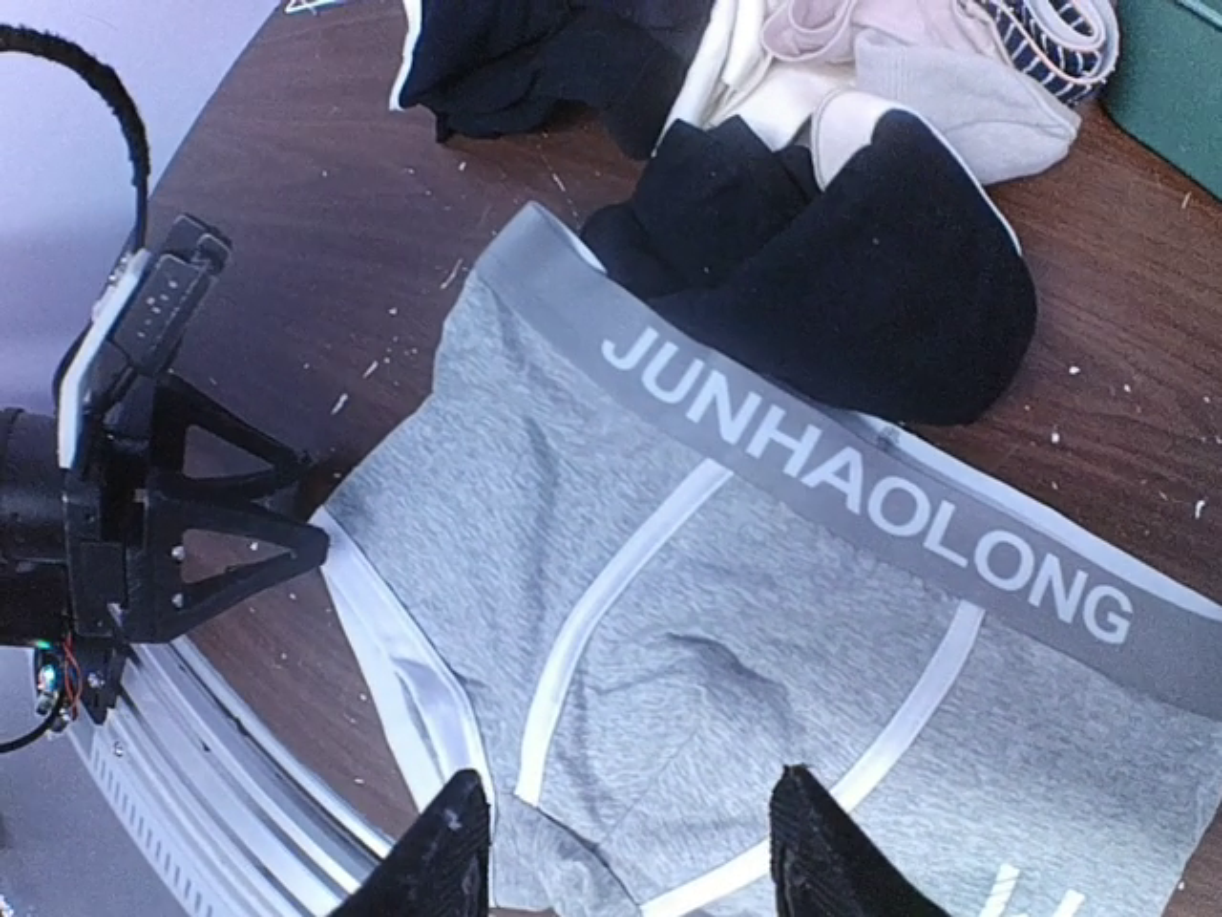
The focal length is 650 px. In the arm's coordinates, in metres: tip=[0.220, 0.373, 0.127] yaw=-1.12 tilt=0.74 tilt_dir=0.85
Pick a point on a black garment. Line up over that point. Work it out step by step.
Black garment: pixel (884, 304)
Going straight down, the gripper lands at: (748, 708)
Error right in the image ≈ 0.051 m
Error up in the image ≈ 0.106 m
Image right, in the arm's axes = (cos(yaw), sin(yaw)) = (cos(-1.12), sin(-1.12)) = (0.436, -0.900)
Image up, in the arm's axes = (-sin(yaw), cos(yaw)) = (0.900, 0.436)
Move = error right × image right + error up × image up = 0.051 × (0.436, -0.900) + 0.106 × (0.900, 0.436) = (0.118, 0.000) m
Goal = tip + move = (0.220, 0.373) + (0.118, 0.000) = (0.338, 0.373) m
Distance to move = √(0.118² + 0.000²) = 0.118 m
Lined up to begin with (within 0.02 m)? 0.118 ≥ 0.02, so no
